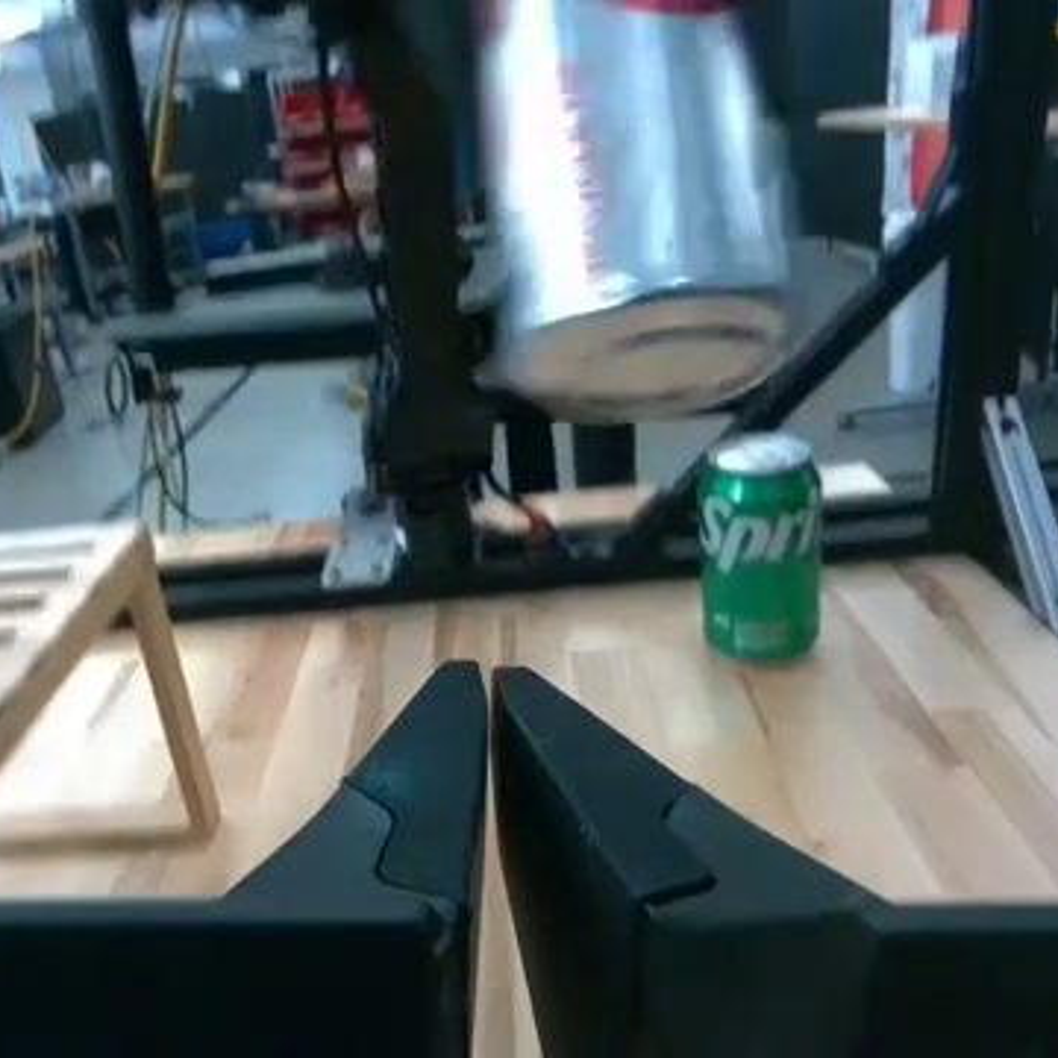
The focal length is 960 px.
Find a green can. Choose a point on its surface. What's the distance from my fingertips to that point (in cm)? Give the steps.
Where the fingertips would meet: at (487, 704), depth ~ 11.0 cm
Green can: at (762, 551), depth ~ 51.9 cm
Ahead = object depth - fingertip depth = 51.9 - 11.0 = 40.9 cm
Right of the fingertips ~ 18.8 cm
Down from the fingertips ~ -1.2 cm
Distance = sqrt(ahead**2 + right**2 + down**2) = sqrt(40.9**2 + 18.8**2 + (-1.2)**2) = 45.0 cm
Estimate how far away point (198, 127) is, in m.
4.288
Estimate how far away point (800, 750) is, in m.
0.484
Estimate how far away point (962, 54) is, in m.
0.547
